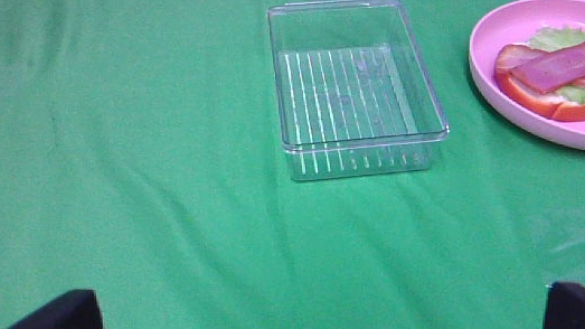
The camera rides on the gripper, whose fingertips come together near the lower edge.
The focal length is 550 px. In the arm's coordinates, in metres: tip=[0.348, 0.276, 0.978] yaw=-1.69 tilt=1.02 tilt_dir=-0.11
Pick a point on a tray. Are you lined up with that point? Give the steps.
Tray: pixel (359, 141)
Going straight down, the gripper lands: below the image
Offset right in the image ~ 0.033 m
Offset up in the image ~ 0.237 m
Image right, in the arm's axes = (cos(yaw), sin(yaw)) = (cos(-1.69), sin(-1.69)) = (-0.119, -0.993)
Image up, in the arm's axes = (-sin(yaw), cos(yaw)) = (0.993, -0.119)
Move = offset right * image right + offset up * image up = 0.033 * (-0.119, -0.993) + 0.237 * (0.993, -0.119) = (0.231, -0.061) m
Goal = tip + move = (0.348, 0.276) + (0.231, -0.061) = (0.579, 0.215) m
Length of the move = sqrt(0.231**2 + (-0.061)**2) = 0.239 m
Lined up (within 0.02 m)? 0.239 >= 0.02, so no
